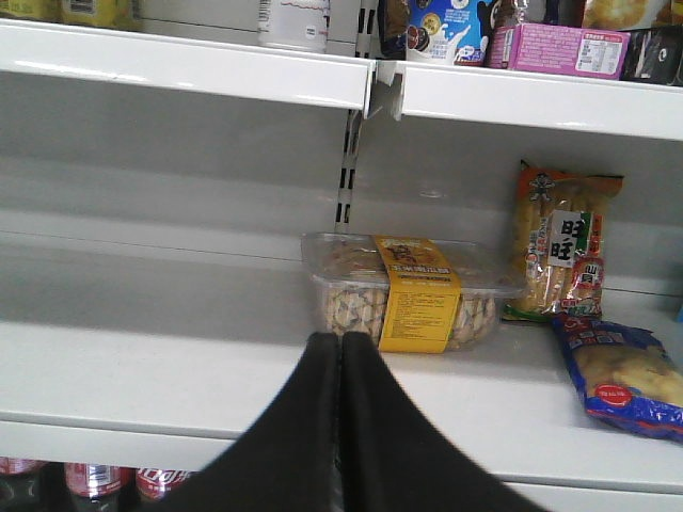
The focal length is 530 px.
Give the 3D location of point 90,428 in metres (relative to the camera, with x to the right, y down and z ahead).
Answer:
(-0.208, 0.156, 0.446)

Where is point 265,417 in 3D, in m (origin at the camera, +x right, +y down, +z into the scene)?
(-0.011, 0.027, 0.081)

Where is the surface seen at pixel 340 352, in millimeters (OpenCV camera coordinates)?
(0, 22, 104)

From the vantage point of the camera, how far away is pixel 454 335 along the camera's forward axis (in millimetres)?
587

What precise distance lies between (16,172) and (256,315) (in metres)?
0.40

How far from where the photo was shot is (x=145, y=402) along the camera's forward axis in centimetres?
46.8

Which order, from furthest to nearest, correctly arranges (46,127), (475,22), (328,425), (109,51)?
(46,127), (475,22), (109,51), (328,425)

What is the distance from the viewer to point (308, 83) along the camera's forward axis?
354 millimetres

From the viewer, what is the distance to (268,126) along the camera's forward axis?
2.312 ft

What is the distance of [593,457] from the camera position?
0.46 metres

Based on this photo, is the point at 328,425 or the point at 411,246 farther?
the point at 411,246

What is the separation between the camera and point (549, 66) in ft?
1.34

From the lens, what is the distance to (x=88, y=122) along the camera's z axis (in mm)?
701

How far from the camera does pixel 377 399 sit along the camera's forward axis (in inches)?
3.43

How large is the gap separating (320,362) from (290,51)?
0.972ft

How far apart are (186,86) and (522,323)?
0.53 m

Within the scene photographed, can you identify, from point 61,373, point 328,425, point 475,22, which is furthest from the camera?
point 61,373

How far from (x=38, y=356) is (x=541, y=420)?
1.583ft

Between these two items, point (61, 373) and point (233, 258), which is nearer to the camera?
point (61, 373)

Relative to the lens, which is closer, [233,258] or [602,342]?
[602,342]

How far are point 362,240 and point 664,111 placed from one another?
1.273 feet

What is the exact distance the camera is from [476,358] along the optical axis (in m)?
0.58

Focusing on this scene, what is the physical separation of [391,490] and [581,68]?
0.42 meters
